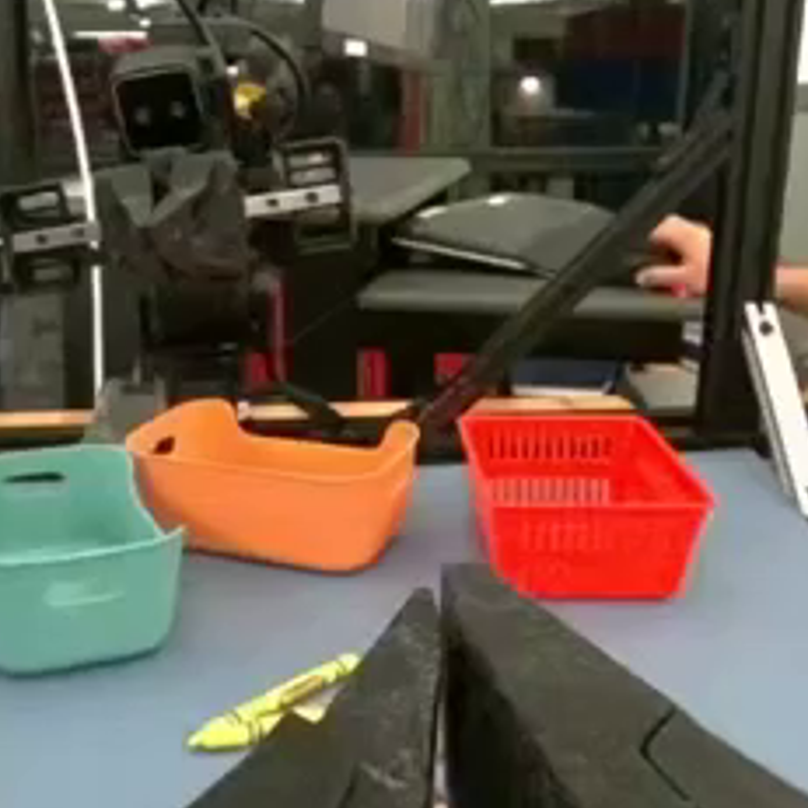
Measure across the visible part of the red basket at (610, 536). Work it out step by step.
Actual span ≈ 11.4 cm
Edges: (477, 505), (711, 505)
Apparent span = 711 - 477 = 234 px
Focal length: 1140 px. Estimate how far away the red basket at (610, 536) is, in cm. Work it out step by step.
Depth = focal length · actual span / apparent span = 1140 · 11.4 / 234 = 55.5 cm
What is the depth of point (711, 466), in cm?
76.2
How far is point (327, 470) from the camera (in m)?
0.681
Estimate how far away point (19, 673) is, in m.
0.502
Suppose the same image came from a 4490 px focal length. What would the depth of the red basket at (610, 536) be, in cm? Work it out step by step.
Depth = focal length · actual span / apparent span = 4490 · 11.4 / 234 = 218.7 cm
